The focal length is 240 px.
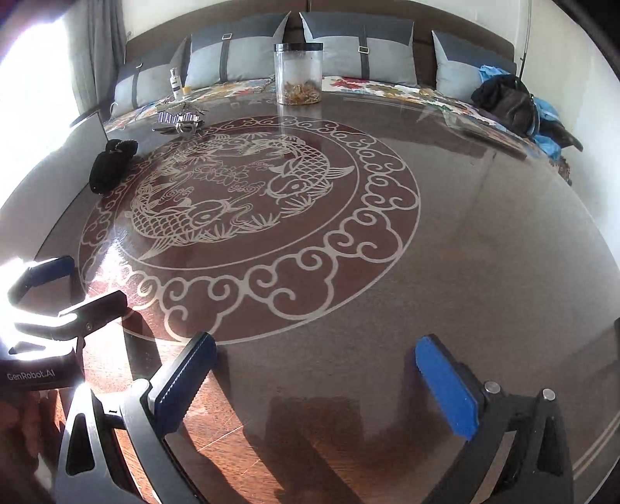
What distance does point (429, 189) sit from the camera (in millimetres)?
194

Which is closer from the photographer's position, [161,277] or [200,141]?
[161,277]

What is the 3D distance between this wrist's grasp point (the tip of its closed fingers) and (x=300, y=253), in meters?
0.05

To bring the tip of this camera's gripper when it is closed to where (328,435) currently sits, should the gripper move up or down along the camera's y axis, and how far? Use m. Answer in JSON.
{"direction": "down", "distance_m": 0.040}

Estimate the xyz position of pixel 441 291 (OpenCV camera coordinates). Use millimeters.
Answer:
(78, 16, 131)

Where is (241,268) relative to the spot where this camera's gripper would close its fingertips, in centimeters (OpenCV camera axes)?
(-4.5, -3.5, 1.3)

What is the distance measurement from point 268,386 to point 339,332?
0.04m

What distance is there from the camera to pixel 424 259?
146 mm

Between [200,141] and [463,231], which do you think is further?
[200,141]

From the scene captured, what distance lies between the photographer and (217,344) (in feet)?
0.37

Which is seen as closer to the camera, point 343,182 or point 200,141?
point 343,182

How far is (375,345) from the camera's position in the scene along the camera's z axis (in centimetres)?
11.4

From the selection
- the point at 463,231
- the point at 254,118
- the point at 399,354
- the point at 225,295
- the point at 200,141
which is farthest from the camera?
the point at 254,118

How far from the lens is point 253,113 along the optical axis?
1.053 ft

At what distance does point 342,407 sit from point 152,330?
0.11 metres

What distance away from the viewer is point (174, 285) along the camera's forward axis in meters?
0.13

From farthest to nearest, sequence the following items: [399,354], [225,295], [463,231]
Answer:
[463,231], [225,295], [399,354]

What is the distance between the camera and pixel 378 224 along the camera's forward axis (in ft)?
0.54

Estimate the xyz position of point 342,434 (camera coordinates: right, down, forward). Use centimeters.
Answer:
(1.3, 7.6, 8.8)

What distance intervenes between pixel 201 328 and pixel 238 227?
3.01 inches

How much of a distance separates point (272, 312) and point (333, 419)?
6.3 cm

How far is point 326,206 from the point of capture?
6.86 inches

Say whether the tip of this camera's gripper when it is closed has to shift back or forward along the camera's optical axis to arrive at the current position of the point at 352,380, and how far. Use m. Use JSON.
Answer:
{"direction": "back", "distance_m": 0.026}

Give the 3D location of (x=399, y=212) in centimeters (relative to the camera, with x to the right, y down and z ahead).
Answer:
(6.6, -4.1, 17.2)

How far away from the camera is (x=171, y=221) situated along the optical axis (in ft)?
0.55

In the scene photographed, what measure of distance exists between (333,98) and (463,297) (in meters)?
0.42
